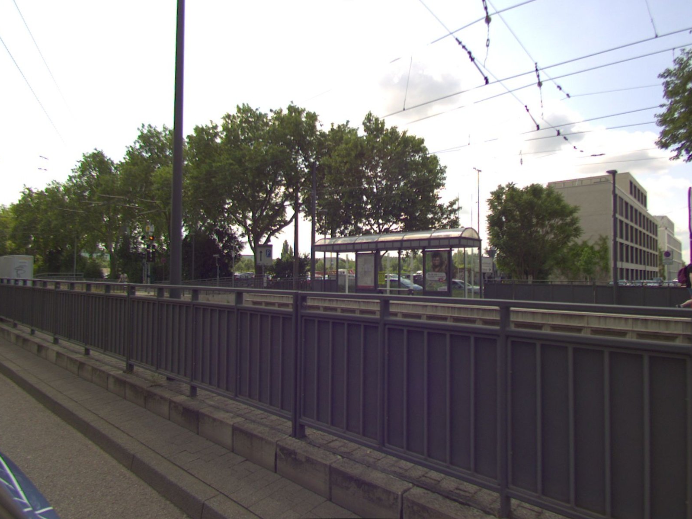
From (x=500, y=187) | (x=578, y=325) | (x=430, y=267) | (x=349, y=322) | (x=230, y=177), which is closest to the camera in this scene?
(x=578, y=325)

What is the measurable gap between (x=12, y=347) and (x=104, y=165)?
2499 inches

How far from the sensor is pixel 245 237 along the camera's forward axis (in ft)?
148

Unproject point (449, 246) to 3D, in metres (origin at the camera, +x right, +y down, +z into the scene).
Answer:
(4.06, -0.49, 16.89)

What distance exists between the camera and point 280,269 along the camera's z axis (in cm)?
4064

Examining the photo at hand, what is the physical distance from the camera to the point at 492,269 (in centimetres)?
2760

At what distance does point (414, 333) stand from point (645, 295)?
7.72 meters

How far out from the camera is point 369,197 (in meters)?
30.4

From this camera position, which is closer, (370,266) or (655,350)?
(655,350)

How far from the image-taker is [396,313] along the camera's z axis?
50.4 ft

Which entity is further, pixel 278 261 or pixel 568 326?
pixel 278 261

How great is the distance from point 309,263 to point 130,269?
108ft

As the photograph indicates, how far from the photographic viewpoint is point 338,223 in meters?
36.3

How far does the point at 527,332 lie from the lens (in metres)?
12.3

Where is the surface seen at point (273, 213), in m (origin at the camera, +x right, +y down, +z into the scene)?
(-7.21, -4.51, 43.38)

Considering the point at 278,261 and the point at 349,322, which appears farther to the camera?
the point at 278,261

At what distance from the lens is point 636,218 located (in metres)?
75.9

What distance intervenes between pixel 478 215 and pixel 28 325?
59829 millimetres

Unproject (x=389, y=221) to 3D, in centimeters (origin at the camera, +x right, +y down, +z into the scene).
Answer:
(290, -249, 2906)

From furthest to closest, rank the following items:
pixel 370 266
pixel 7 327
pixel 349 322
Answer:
pixel 370 266
pixel 349 322
pixel 7 327

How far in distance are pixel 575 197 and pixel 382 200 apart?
42.5 meters

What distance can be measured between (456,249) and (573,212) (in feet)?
77.5

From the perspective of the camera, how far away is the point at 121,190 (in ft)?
164
